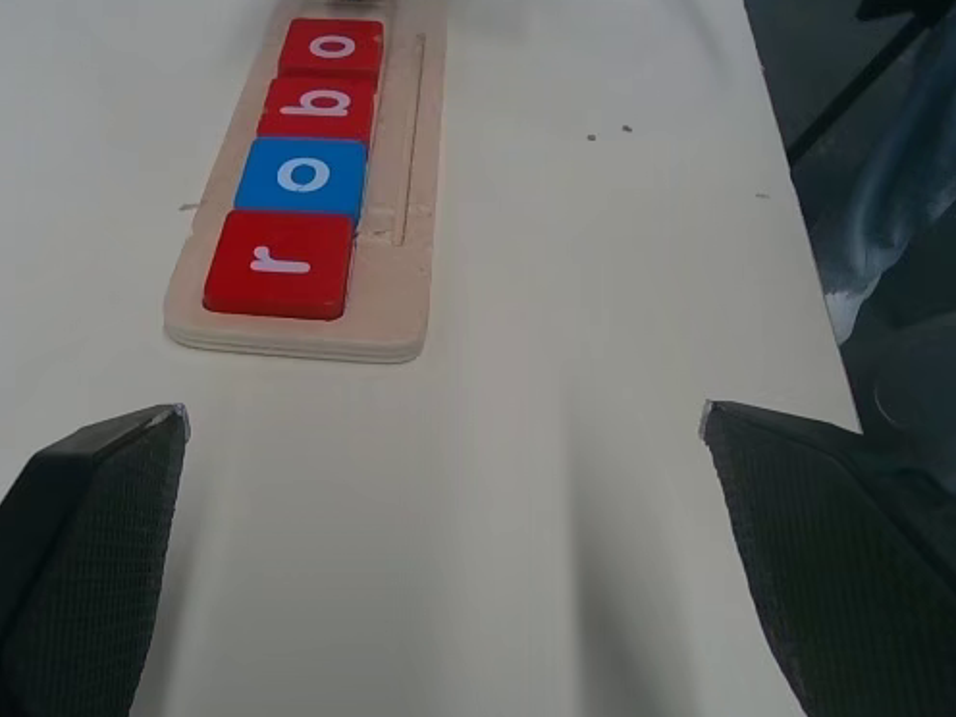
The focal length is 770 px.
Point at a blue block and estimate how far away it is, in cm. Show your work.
Position in the image: (293, 174)
Edges: (244, 169), (363, 182)
Size in the image = √((363 - 244)² + (182 - 169)²) = 120 px
Physical size ≈ 3.6 cm
Depth = focal length · physical size / size in the image = 770 · 3.6 / 120 = 23.1 cm
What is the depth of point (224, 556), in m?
0.165
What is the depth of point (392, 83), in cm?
27.6
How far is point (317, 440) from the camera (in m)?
0.184
